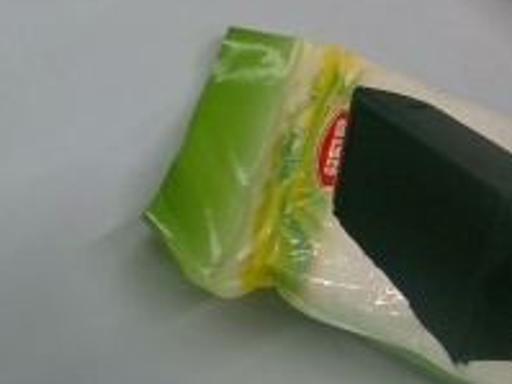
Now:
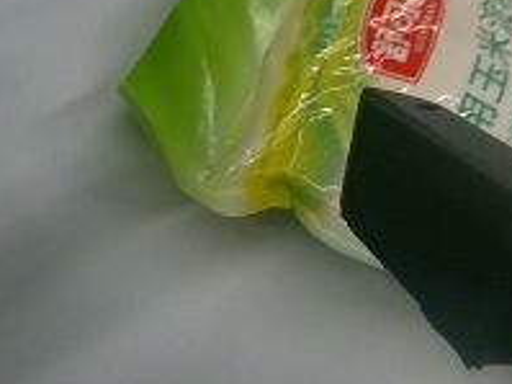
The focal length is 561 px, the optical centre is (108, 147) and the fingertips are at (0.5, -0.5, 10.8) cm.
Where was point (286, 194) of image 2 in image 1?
[272, 280]
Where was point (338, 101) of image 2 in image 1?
[302, 211]
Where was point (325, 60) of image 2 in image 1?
[289, 184]
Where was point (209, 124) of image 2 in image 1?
[211, 236]
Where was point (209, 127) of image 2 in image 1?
[211, 238]
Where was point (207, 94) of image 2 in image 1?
[207, 214]
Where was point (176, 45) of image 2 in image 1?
[180, 184]
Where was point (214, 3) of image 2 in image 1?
[205, 154]
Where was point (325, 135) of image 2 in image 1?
[296, 235]
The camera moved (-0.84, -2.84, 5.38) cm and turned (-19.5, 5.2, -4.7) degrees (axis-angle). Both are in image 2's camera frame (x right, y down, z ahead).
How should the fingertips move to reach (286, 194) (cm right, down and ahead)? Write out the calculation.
In image 1: (272, 280)
Lens distortion: small
Without the rotation = (272, 280) rotated by (19.5, -5.2, 4.7) degrees = (211, 96)
Parallax in y = 96 − 194 = -98 px
Pixels from centre = 96 − 147 = -51 px
Depth = (focal length × move down − pixels from centre × move ahead) ÷ parallax = (561 × (-2.84) − (-51) × 5.38) ÷ (-98) = (-1593.24 − (-274.38)) ÷ (-98) = -1318.86 ÷ (-98) = 13.5 cm
Right of the camera = (x − centre x) × depth ÷ focal length = (286 − 108) × 13.5 ÷ 561 = 4.3 cm
Down from the camera = (y − centre y) × depth ÷ focal length = (194 − 147) × 13.5 ÷ 561 = 1.1 cm
From the fingertips = (right, down, depth) − fingertips = (4.3, 1.1, 13.5) − (0.5, -0.5, 10.8) = (3.8, 1.6, 2.7) cm
Between the fingers? no
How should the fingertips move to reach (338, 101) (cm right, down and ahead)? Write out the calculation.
In image 1: (302, 211)
Lens distortion: small
Without the rotation = (302, 211) rotated by (19.5, -5.2, 4.7) degrees = (251, 32)
Parallax in x = 251 − 338 = -87 px
Pixels from centre = 251 − 108 = 143 px
Depth = (focal length × move right − pixels from centre × move ahead) ÷ parallax = (561 × (-0.84) − 143 × 5.38) ÷ (-87) = (-471.24 − 769.34) ÷ (-87) = -1240.58 ÷ (-87) = 14.3 cm
Right of the camera = (x − centre x) × depth ÷ focal length = (338 − 108) × 14.3 ÷ 561 = 5.9 cm
Down from the camera = (y − centre y) × depth ÷ focal length = (101 − 147) × 14.3 ÷ 561 = -1.2 cm
From the fingertips = (right, down, depth) − fingertips = (5.9, -1.2, 14.3) − (0.5, -0.5, 10.8) = (5.4, -0.7, 3.5) cm
Between the fingers? no
